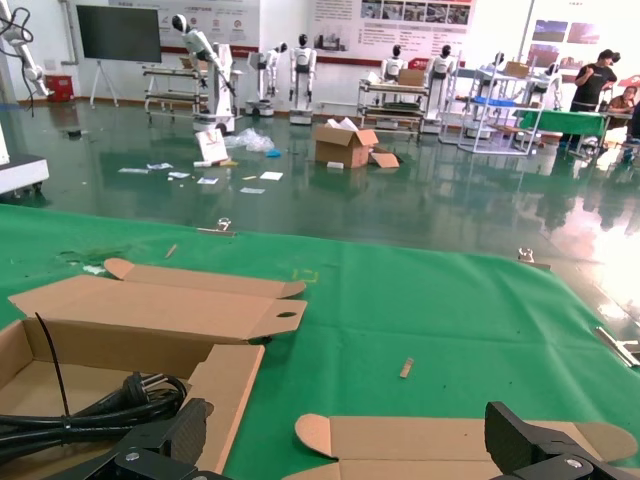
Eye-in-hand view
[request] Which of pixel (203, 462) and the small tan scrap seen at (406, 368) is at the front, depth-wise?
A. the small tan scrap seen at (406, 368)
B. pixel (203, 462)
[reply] B.
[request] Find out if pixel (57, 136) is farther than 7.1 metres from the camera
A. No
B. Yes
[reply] A.
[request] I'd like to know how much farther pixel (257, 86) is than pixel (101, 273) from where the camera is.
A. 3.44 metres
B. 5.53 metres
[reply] B.
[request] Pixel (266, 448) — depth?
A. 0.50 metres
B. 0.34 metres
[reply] B.
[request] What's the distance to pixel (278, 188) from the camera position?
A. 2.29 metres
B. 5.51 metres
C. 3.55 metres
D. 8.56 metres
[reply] C.
